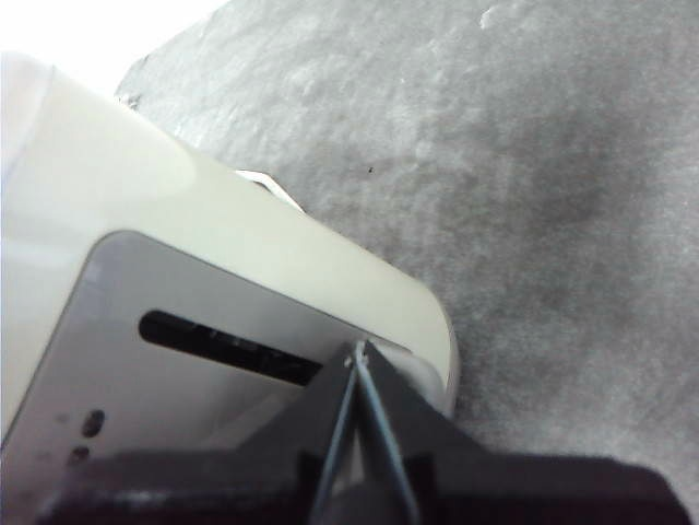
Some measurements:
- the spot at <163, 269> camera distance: 11.0 cm
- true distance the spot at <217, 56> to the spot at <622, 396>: 58.7 cm
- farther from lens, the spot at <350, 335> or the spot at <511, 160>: The spot at <511, 160>
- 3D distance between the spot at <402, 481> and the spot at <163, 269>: 6.8 cm
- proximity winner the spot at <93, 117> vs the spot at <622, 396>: The spot at <93, 117>
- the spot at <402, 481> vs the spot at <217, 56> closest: The spot at <402, 481>
